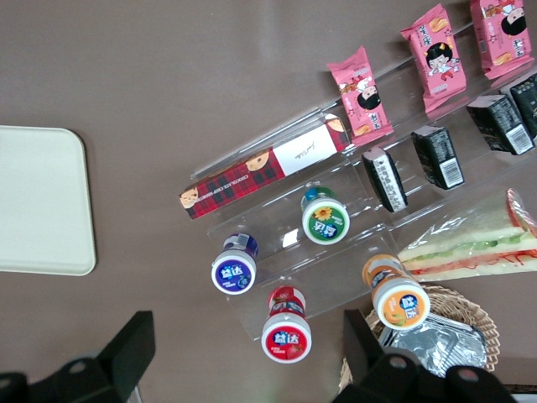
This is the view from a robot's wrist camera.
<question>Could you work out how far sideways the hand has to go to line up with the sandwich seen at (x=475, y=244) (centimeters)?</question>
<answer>21.4 centimeters to the right</answer>
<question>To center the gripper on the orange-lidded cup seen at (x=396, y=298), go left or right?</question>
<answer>right</answer>
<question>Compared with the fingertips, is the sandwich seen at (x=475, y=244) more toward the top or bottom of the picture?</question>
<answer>top</answer>
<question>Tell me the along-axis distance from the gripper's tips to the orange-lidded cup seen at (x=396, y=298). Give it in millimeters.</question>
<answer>171 millimeters</answer>
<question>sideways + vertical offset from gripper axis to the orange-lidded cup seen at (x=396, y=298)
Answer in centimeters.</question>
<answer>13.7 centimeters to the right / 6.9 centimeters down</answer>
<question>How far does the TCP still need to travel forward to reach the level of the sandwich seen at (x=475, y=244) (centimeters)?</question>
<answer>16.9 centimeters</answer>
